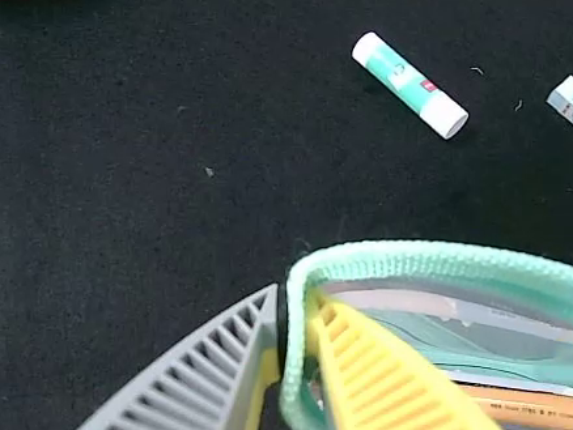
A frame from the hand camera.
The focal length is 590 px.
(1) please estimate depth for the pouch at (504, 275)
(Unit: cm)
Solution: Roughly 13.5 cm
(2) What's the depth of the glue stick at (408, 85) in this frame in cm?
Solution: Roughly 29.3 cm
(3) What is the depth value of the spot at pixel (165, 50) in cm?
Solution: Roughly 30.9 cm
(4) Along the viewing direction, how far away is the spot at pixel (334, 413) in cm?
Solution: Roughly 10.0 cm
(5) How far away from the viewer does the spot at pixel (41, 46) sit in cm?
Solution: Roughly 31.3 cm
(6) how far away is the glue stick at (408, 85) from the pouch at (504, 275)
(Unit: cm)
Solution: Roughly 17.7 cm
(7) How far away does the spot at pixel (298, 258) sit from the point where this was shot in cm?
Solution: Roughly 28.4 cm
